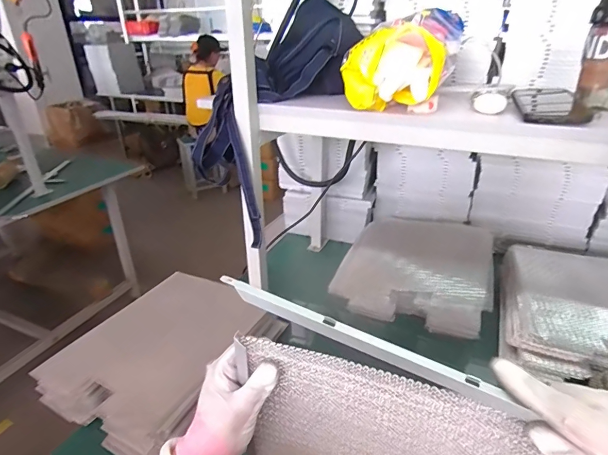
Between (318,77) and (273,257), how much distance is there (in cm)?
58.5

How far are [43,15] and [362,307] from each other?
157.3 centimetres

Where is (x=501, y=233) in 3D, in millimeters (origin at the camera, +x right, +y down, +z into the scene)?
(541, 18, 1070)

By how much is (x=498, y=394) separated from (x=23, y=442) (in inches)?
74.69

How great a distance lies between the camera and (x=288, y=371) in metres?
0.352

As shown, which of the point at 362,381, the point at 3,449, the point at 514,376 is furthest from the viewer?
the point at 3,449

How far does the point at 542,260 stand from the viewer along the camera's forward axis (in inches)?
34.75

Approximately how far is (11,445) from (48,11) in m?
1.668

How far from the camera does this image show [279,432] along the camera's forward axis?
0.387 metres

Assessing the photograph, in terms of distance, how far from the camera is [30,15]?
1.367m

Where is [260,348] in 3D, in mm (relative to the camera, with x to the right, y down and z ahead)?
(-39, 109, 353)

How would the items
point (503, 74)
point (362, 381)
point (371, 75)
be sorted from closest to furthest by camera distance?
point (362, 381) < point (371, 75) < point (503, 74)

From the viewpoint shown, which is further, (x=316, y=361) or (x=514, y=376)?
(x=316, y=361)

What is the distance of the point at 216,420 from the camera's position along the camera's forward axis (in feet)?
1.156

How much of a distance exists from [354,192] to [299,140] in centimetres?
20.7

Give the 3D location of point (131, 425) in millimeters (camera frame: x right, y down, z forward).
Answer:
(-275, 317, 621)

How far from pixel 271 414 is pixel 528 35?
913 mm

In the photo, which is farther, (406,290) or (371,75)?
(406,290)

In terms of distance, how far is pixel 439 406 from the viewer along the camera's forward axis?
0.999 ft

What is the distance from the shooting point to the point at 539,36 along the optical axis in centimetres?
83.6

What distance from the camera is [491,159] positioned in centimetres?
98.3

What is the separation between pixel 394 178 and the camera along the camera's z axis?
1.080 m
